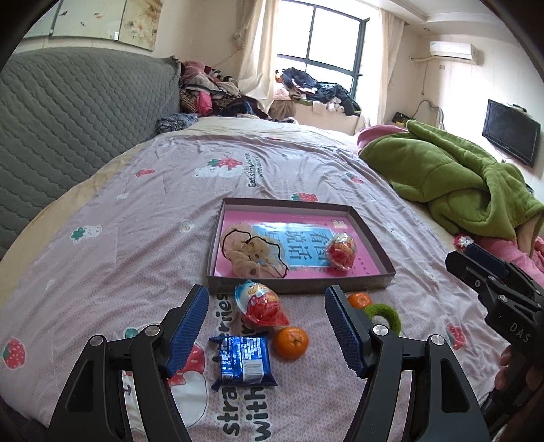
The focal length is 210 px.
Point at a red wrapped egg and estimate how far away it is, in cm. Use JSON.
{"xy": [341, 252], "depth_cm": 31.8}
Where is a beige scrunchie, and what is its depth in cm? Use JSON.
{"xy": [253, 253], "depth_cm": 31.2}
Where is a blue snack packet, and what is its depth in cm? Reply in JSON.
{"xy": [243, 359], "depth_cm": 18.9}
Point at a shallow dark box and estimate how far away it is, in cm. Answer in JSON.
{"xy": [306, 287], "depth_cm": 28.8}
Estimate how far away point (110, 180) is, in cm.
50.0
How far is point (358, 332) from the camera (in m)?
0.07
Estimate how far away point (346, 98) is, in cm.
237.3
